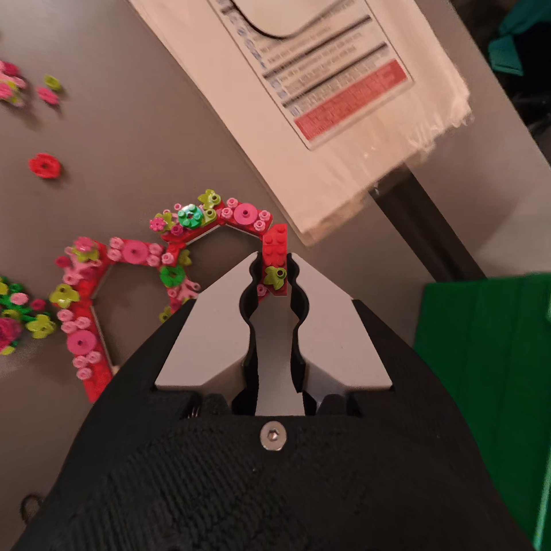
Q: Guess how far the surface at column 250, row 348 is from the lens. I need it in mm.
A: Roughly 74 mm from the viewpoint.
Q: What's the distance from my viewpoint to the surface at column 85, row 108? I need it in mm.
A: Approximately 162 mm.
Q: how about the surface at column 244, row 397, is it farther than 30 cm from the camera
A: no
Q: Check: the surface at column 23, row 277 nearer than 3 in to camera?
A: no
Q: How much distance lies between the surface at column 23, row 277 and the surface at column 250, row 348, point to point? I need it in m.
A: ~0.181 m
